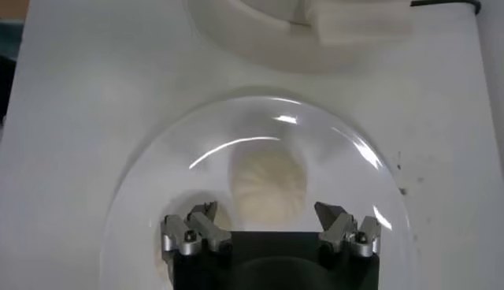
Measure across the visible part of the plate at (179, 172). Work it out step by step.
Real size ≈ 30.6 cm
Opposite edges: (117, 193), (399, 193)
Size in pixels = 399 − 117 = 282 px
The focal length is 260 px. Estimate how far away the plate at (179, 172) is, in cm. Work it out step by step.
Depth = focal length × real size / size in pixels = 260 × 30.6 / 282 = 28.2 cm
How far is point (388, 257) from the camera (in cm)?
29.0
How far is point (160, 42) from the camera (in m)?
0.309
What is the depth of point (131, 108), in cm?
28.9
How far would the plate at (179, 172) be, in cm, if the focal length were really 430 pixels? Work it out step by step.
Depth = focal length × real size / size in pixels = 430 × 30.6 / 282 = 46.7 cm
